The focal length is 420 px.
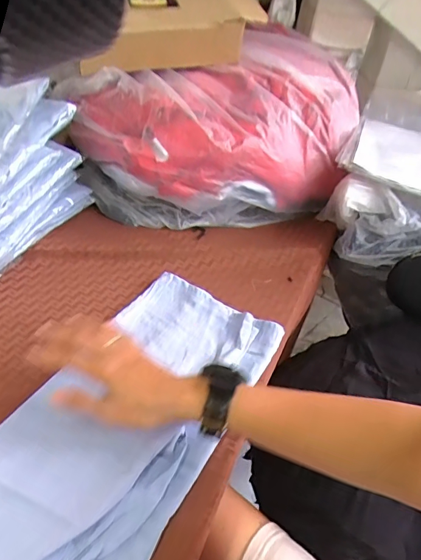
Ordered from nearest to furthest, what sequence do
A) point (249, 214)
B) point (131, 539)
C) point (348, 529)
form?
point (131, 539) → point (348, 529) → point (249, 214)

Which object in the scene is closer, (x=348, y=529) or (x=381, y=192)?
(x=348, y=529)

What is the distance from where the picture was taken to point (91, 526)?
380 mm

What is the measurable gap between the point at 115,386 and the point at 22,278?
328 mm

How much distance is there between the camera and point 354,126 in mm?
825

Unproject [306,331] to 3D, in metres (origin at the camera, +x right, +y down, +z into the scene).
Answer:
(0.311, 0.167, 1.364)

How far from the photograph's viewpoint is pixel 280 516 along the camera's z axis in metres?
0.543

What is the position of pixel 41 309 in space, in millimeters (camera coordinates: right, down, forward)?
(-244, 43, 607)

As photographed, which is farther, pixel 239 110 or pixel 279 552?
pixel 239 110

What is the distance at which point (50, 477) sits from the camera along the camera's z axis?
408mm

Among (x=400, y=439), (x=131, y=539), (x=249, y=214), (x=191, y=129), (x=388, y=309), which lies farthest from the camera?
(x=249, y=214)

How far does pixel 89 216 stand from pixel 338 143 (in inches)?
18.58

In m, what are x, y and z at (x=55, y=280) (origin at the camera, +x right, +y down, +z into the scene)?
(-0.239, 0.001, 0.651)

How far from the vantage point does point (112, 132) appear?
0.669 metres

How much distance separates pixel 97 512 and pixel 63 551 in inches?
1.56

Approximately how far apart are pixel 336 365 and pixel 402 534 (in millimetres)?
213

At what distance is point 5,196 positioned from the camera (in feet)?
1.921

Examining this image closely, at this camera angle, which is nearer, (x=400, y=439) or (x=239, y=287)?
(x=400, y=439)

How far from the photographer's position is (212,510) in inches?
16.87

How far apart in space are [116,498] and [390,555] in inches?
12.88

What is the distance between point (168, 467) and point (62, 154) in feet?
1.569

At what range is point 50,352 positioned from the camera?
43.7cm

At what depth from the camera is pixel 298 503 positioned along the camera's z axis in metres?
0.520
